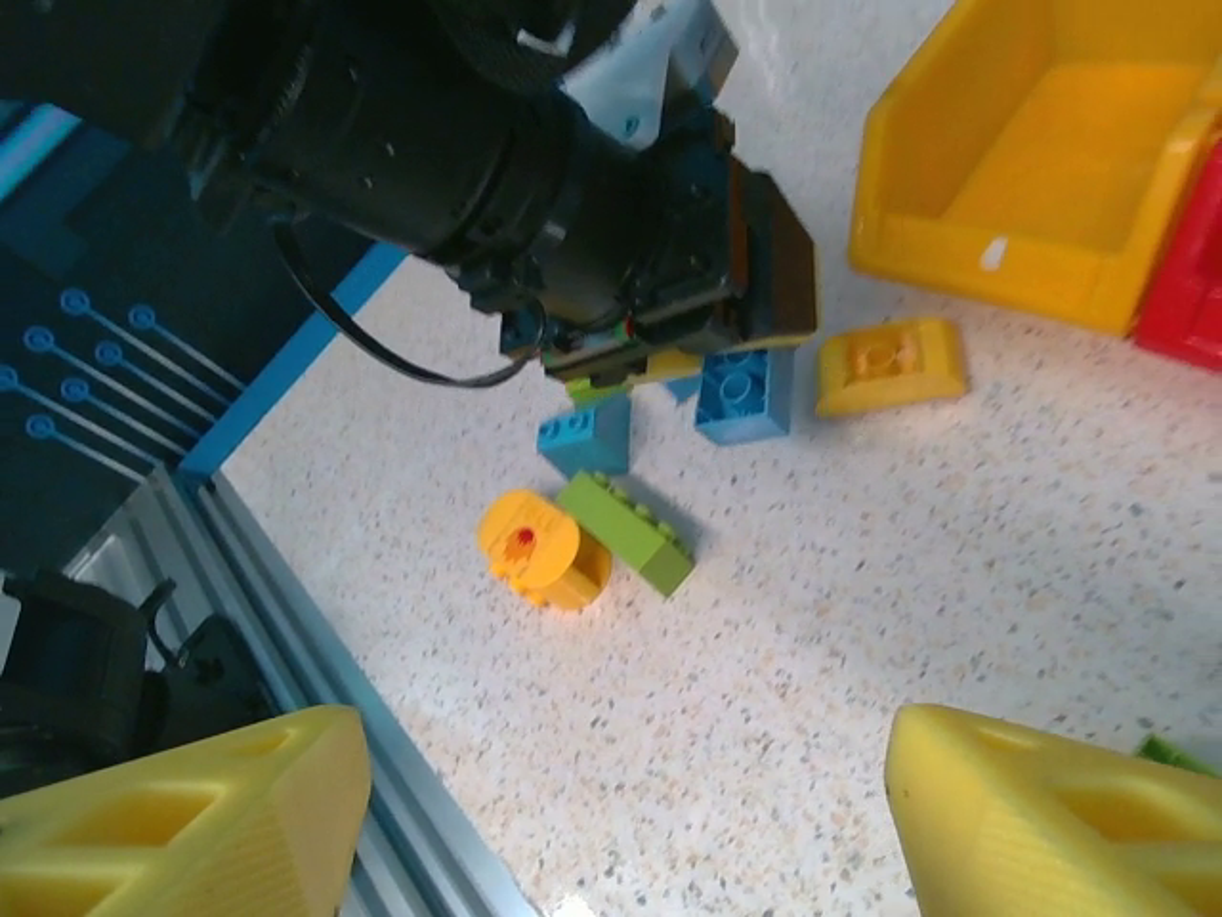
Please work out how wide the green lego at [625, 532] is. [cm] 2.5 cm.
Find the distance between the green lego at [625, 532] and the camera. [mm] 323 mm.
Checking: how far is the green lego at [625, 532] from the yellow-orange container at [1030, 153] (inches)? 10.6 in.
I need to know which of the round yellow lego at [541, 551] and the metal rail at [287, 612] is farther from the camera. The metal rail.
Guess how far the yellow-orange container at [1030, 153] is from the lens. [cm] 35.8 cm.
